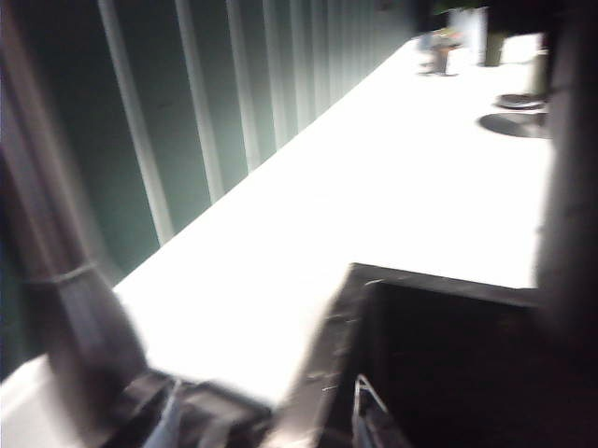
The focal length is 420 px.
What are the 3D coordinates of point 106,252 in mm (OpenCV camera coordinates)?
(-130, 18, 277)

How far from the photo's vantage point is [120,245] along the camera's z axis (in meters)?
0.288

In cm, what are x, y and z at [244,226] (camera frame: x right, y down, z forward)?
(-6.4, 0.1, 43.2)

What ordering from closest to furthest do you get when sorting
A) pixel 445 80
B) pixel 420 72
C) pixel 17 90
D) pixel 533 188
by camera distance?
pixel 17 90 → pixel 533 188 → pixel 445 80 → pixel 420 72

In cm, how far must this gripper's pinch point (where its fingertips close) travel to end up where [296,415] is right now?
17.8

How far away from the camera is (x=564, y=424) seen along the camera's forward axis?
361 mm

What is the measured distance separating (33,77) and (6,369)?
16.9 centimetres

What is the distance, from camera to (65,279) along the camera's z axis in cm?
14.6

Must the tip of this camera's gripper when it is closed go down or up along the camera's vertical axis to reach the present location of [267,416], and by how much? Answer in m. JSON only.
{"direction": "down", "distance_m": 0.034}

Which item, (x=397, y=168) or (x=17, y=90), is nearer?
(x=17, y=90)

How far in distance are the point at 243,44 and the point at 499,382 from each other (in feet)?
1.268

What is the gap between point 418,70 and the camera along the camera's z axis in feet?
4.202

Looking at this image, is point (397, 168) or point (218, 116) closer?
point (218, 116)

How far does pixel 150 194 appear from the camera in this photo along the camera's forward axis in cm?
31.1

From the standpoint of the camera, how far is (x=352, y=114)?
2.717 ft

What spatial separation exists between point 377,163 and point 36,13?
0.481 meters

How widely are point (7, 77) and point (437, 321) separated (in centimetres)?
33.6

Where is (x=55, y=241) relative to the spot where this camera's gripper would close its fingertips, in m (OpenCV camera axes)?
(-0.073, -0.033, 0.045)

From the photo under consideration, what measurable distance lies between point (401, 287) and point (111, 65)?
271 mm

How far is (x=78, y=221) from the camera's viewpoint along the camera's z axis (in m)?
0.146

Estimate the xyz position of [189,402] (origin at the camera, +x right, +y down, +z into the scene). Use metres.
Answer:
(-0.045, 0.068, 0.162)

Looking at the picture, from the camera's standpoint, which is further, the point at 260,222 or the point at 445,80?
the point at 445,80

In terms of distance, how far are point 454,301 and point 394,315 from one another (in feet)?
0.174

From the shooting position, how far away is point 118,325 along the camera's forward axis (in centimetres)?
16.4

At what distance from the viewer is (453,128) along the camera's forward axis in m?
0.760

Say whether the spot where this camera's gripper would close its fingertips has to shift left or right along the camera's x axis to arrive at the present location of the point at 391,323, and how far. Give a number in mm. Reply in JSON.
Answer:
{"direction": "right", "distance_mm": 84}

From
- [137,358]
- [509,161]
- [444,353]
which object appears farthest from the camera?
[509,161]
